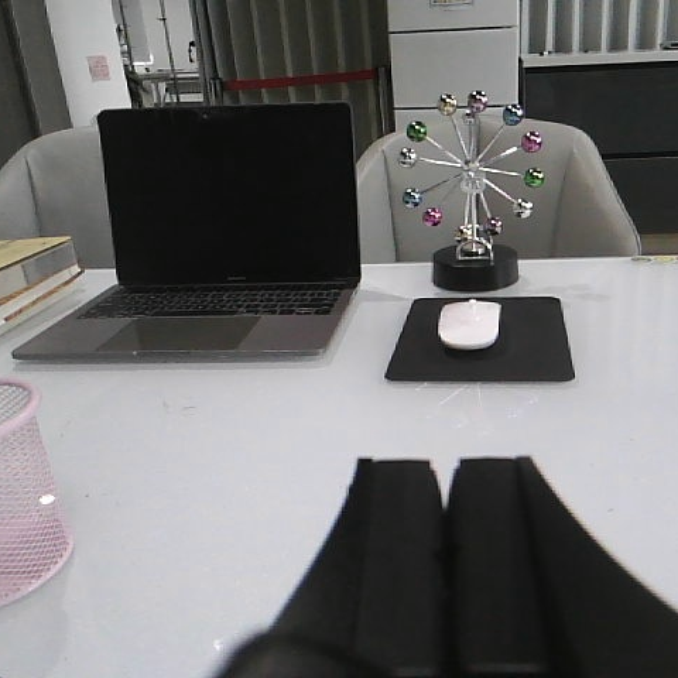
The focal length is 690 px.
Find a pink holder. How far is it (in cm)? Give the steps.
Location: (16, 488)
Edges: (29, 386), (29, 592)
Apparent size = 592 - 386 = 206 px
True size: about 11.1 cm
Depth = focal length * true size / apparent size = 690 * 11.1 / 206 = 37.2 cm
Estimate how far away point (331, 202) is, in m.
0.807
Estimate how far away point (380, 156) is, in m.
1.014
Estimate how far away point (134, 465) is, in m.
0.493
